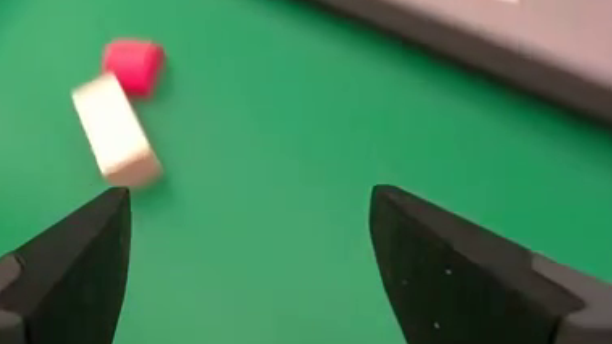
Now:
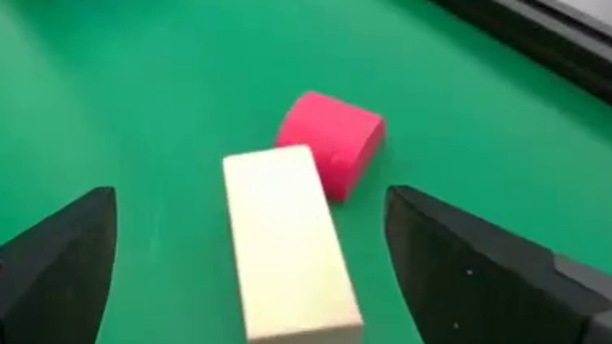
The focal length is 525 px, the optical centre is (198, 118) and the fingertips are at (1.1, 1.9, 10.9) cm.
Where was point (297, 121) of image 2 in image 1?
[109, 58]
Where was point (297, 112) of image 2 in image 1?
[109, 53]
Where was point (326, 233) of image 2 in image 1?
[128, 115]
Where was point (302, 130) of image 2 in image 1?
[112, 62]
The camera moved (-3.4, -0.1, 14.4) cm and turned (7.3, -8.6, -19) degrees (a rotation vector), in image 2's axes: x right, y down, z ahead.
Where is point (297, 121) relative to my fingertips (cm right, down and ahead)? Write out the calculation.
Match in image 1: (109, 58)
Lens distortion: small
Without the rotation = (109, 58) rotated by (-7.3, 8.6, 19) degrees = (201, 112)
Shift in x = 201 - 297 = -96 px
Pixels from centre = 201 - 198 = 3 px
Depth = (focal length × move right - pixels from centre × move ahead) / shift = (525 × (-3.4) - 3 × 14.4) / (-96) = (-1785 - 43.2) / (-96) = -1828.2 / (-96) = 19.0 cm
Right of the camera = (x - centre x) × depth / focal length = (297 - 198) × 19.0 / 525 = 3.6 cm
Down from the camera = (y - centre y) × depth / focal length = (121 - 118) × 19.0 / 525 = 0.1 cm
Offset = (right, down, depth) - fingertips = (3.6, 0.1, 19.0) - (1.1, 1.9, 10.9) = (2.5, -1.8, 8.1) cm
Would the fingertips close on that exact spot? no
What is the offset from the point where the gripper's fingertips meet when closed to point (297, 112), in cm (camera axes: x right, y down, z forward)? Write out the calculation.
Match in image 1: (109, 53)
Lens distortion: small
Without the rotation = (109, 53) rotated by (-7.3, 8.6, 19) degrees = (202, 107)
Shift in x = 202 - 297 = -95 px
Pixels from centre = 202 - 198 = 4 px
Depth = (focal length × move right - pixels from centre × move ahead) / shift = (525 × (-3.4) - 4 × 14.4) / (-95) = (-1785 - 57.6) / (-95) = -1842.6 / (-95) = 19.4 cm
Right of the camera = (x - centre x) × depth / focal length = (297 - 198) × 19.4 / 525 = 3.7 cm
Down from the camera = (y - centre y) × depth / focal length = (112 - 118) × 19.4 / 525 = -0.2 cm
Offset = (right, down, depth) - fingertips = (3.7, -0.2, 19.4) - (1.1, 1.9, 10.9) = (2.6, -2.1, 8.5) cm
Would the fingertips close on that exact spot? no
